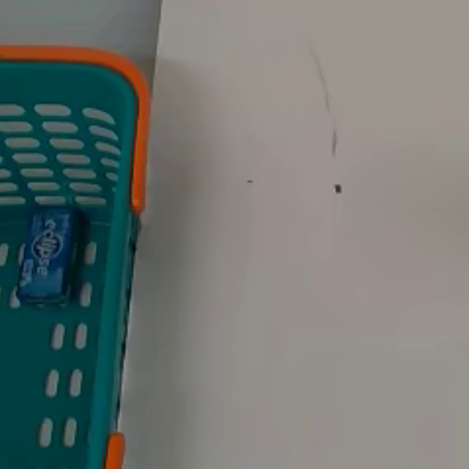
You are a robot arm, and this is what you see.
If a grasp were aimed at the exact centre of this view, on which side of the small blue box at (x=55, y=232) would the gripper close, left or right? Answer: right
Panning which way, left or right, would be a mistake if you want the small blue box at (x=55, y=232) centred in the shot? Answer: right
